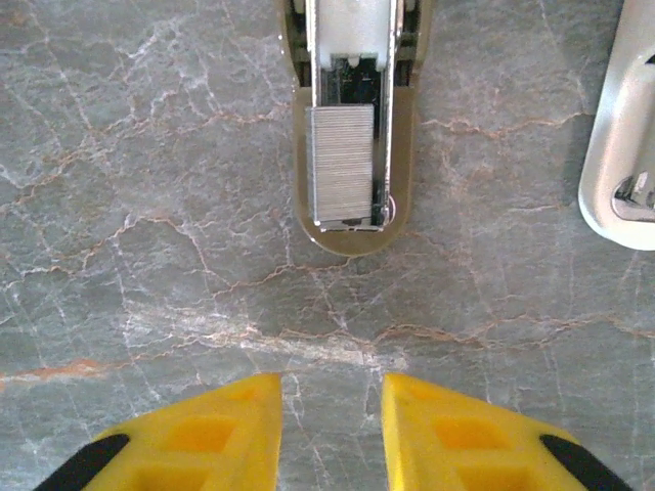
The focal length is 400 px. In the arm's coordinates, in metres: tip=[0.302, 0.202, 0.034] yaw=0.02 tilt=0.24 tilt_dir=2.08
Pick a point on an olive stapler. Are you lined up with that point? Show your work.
Olive stapler: pixel (353, 237)
Going straight down, the gripper lands at: (340, 352)
Gap right in the image: about 0.004 m
Gap up in the image: about 0.035 m
Image right, in the arm's axes = (cos(yaw), sin(yaw)) = (cos(0.02), sin(0.02)) = (1.000, 0.020)
Image up, in the arm's axes = (-sin(yaw), cos(yaw)) = (-0.020, 1.000)
Move = gap right * image right + gap up * image up = 0.004 * (1.000, 0.020) + 0.035 * (-0.020, 1.000) = (0.003, 0.035) m
Goal = tip + move = (0.302, 0.202) + (0.003, 0.035) = (0.305, 0.237) m
Distance to move = sqrt(0.003^2 + 0.035^2) = 0.035 m
Lined up (within 0.02 m)? 0.035 >= 0.02, so no
